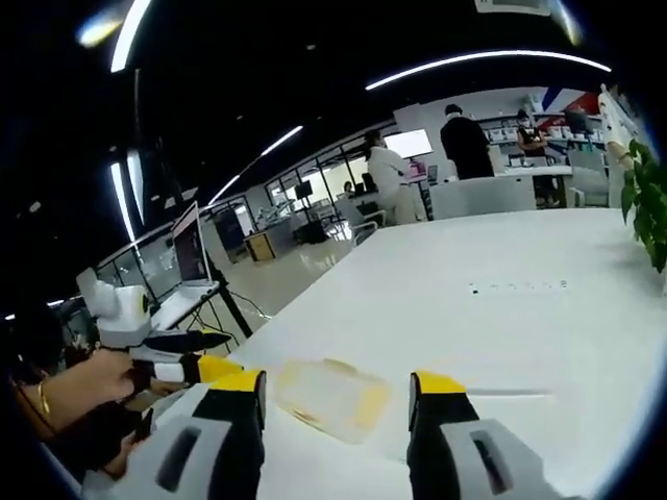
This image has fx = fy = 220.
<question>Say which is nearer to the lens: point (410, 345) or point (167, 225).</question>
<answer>Point (410, 345)</answer>
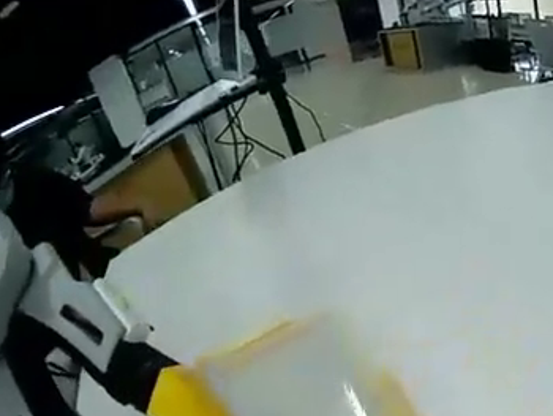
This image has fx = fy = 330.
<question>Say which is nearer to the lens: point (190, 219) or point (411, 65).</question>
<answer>Point (190, 219)</answer>
